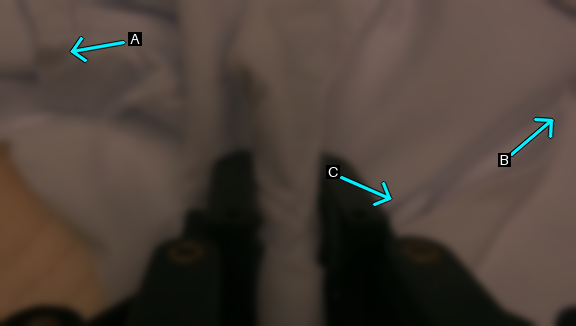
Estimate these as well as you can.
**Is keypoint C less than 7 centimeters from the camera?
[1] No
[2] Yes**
1

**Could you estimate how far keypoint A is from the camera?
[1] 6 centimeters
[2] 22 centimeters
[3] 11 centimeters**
3

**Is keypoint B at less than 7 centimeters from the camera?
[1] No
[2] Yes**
1

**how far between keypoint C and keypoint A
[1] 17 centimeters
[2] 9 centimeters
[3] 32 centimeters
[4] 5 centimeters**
2

